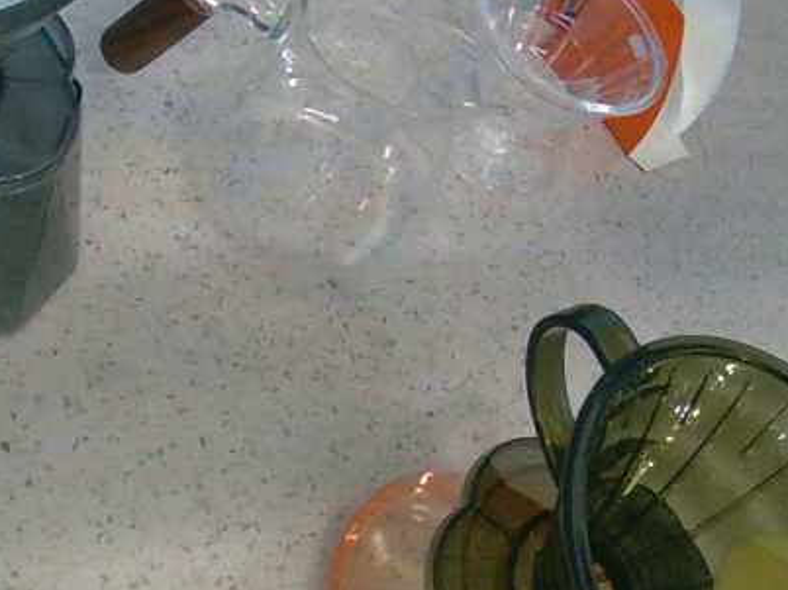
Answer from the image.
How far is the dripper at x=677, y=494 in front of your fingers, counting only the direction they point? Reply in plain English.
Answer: Ignoring sideways offset, the dripper at x=677, y=494 is ahead of the fingertips along the approach axis by 100 mm.
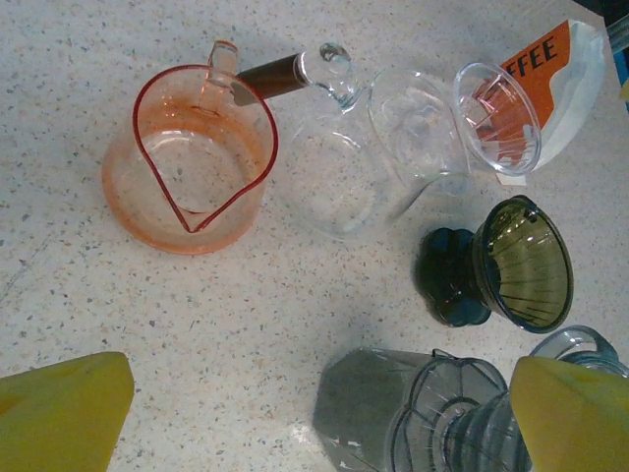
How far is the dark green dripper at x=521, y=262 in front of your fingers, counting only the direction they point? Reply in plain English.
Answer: Ignoring sideways offset, the dark green dripper at x=521, y=262 is ahead of the fingertips along the approach axis by 229 mm.
